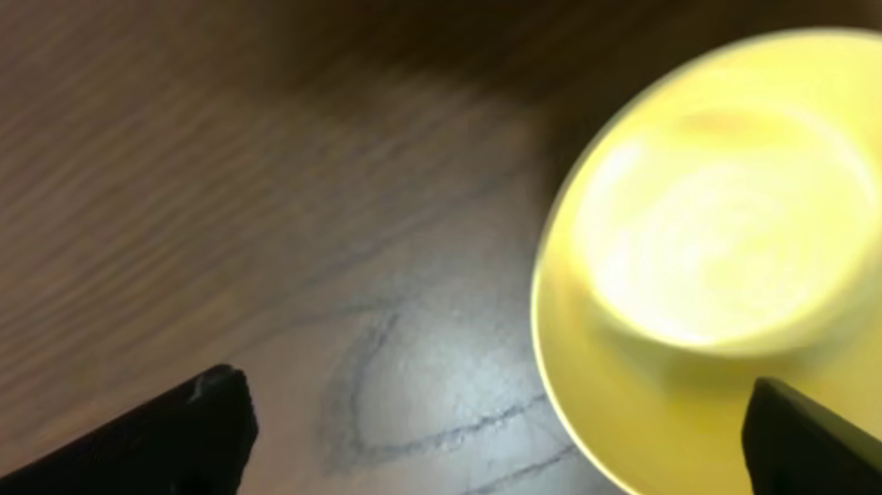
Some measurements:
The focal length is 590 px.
<question>Side offset from my fingertips to the yellow cup @ (806, 235)?</question>
<answer>Right: 3.6 inches</answer>
<question>How far to go forward till I'm level with the yellow cup @ (806, 235)?</question>
<answer>Around 3.1 inches</answer>
